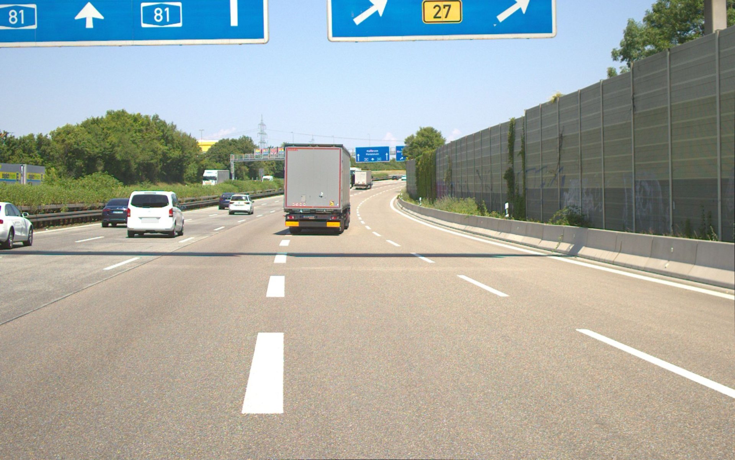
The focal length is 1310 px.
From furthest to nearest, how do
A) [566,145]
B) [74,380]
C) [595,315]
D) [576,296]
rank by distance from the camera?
1. [566,145]
2. [576,296]
3. [595,315]
4. [74,380]

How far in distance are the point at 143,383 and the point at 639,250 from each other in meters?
23.8

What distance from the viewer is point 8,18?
111ft

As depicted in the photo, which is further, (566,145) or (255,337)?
(566,145)

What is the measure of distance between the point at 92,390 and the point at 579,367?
4667 millimetres

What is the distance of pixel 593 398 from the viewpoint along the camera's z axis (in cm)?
1053

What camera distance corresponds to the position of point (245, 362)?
12616 mm

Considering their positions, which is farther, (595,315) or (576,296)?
(576,296)

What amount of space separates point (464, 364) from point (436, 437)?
405cm

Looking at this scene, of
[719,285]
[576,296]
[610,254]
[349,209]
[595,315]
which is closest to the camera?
[595,315]

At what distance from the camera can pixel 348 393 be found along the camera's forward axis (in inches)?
417

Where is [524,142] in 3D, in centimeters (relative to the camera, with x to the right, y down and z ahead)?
(769, -397, 6338)

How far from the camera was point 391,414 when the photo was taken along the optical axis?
958cm

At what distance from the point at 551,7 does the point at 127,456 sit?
1105 inches

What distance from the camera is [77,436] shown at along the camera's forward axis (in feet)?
27.9

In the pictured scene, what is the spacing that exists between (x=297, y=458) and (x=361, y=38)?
26.9 m

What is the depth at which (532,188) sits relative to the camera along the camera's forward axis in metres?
61.8

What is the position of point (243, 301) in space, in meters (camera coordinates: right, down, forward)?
(-1.86, 1.16, 20.08)

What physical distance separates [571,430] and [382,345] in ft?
17.2

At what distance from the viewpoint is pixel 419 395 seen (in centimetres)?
1050

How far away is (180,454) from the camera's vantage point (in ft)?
26.1

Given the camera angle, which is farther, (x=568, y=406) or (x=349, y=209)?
(x=349, y=209)

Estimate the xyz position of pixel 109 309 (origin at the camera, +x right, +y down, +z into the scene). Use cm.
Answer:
(-355, 116, 1820)
